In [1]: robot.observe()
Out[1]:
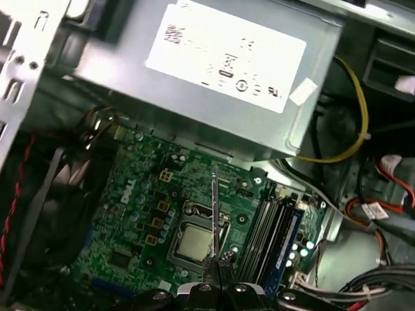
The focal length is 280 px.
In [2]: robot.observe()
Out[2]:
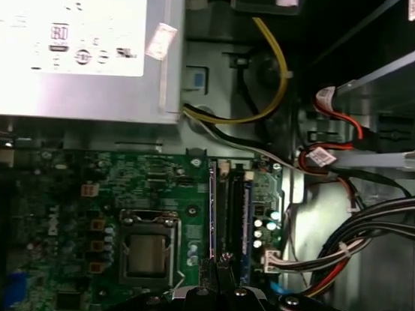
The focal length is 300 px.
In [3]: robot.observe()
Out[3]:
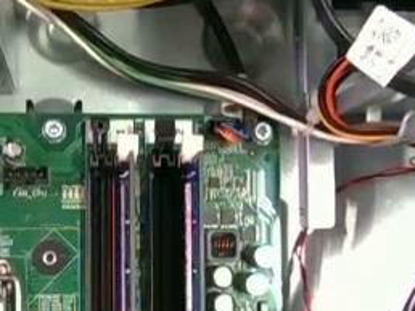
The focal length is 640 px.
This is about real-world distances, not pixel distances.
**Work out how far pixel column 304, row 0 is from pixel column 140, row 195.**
9.6 centimeters

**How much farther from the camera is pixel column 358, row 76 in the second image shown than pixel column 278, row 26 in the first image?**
3.9 centimeters

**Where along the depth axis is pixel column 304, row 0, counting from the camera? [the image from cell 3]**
25.0 centimeters

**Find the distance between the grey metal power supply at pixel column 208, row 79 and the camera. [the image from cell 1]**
15.2 centimeters

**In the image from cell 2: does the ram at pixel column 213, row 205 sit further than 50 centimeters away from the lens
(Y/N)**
N

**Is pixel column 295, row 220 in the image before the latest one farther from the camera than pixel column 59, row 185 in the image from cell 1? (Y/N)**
Y

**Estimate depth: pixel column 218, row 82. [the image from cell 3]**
22.7 centimeters

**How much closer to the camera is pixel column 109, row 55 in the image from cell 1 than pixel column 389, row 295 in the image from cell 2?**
14.5 centimeters

